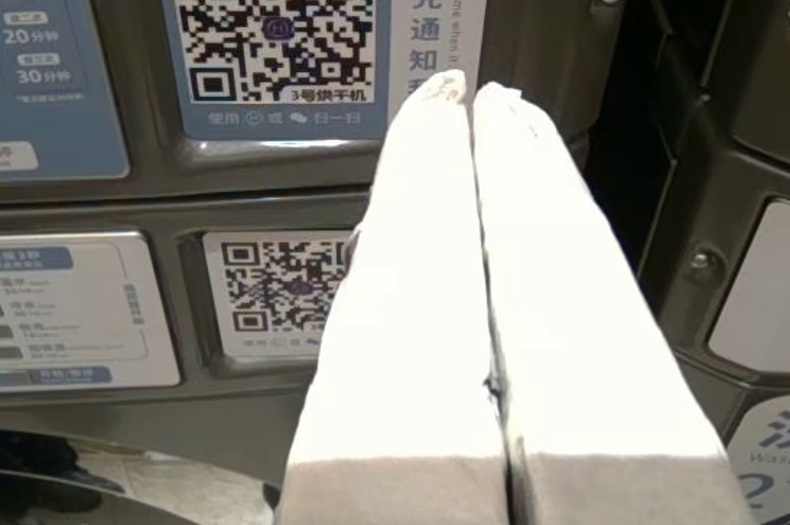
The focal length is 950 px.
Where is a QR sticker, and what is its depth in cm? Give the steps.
Pixel: (275, 0)
Opposite edges: (178, 23), (376, 23)
Size in the image = 376 - 178 = 198 px
Physical size ≈ 6.2 cm
Distance = focal length × physical size / size in the image = 950 × 6.2 / 198 = 29.7 cm
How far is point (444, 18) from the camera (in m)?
0.298
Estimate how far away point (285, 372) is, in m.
0.432
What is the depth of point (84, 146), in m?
0.320
